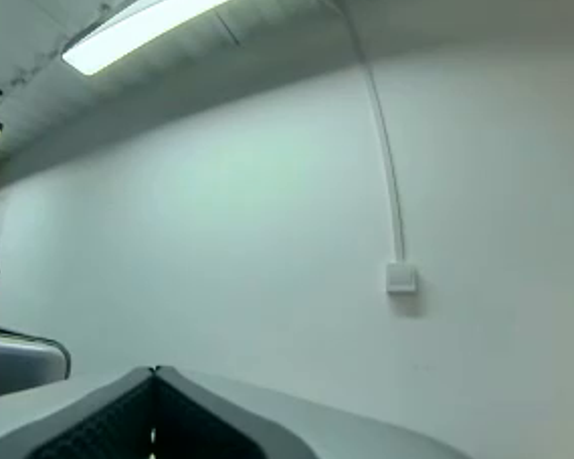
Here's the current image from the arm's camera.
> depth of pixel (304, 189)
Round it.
1.2 meters.
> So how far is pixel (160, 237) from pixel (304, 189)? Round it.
0.7 meters.
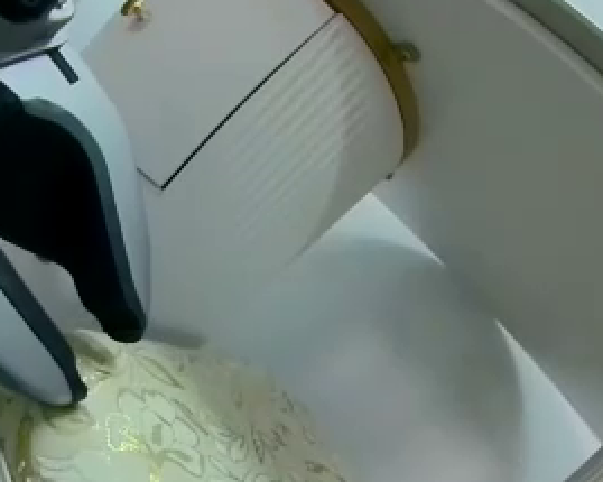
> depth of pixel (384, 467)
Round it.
0.6 meters.
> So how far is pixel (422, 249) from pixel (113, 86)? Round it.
0.6 meters.
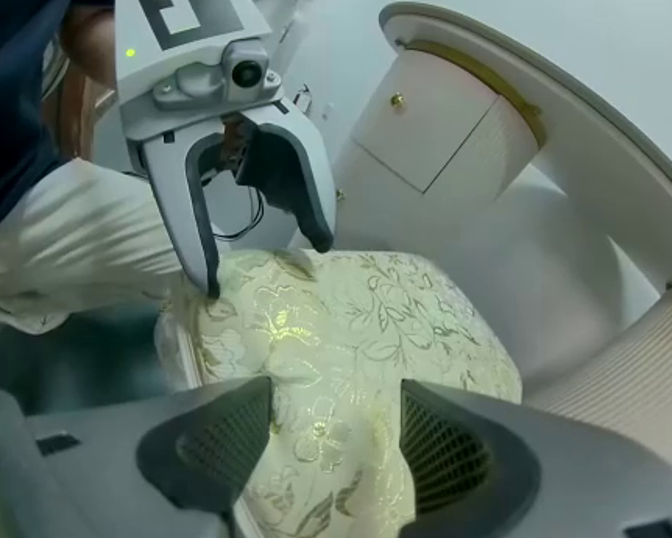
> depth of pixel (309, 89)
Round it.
1.7 meters.
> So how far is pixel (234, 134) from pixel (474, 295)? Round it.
0.9 meters.
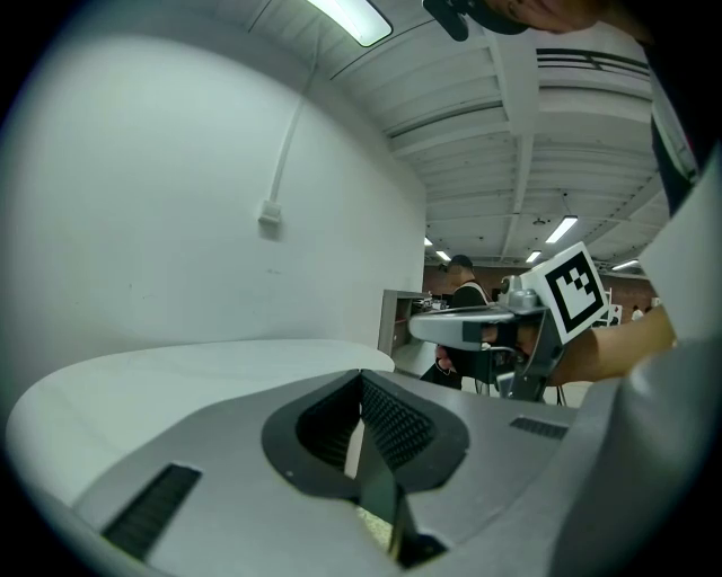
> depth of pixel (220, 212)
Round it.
0.5 meters.
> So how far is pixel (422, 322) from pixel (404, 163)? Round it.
2.2 meters.
